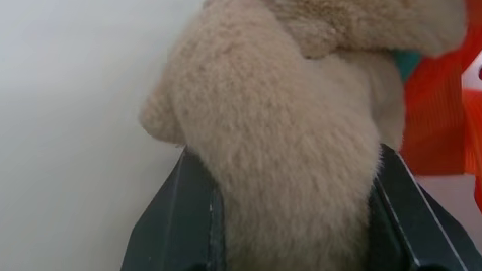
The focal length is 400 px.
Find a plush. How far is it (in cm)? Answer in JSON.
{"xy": [279, 88], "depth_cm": 7.2}
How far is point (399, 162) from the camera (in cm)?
7.3
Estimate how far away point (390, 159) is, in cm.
7.4
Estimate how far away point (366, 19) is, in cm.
8.7
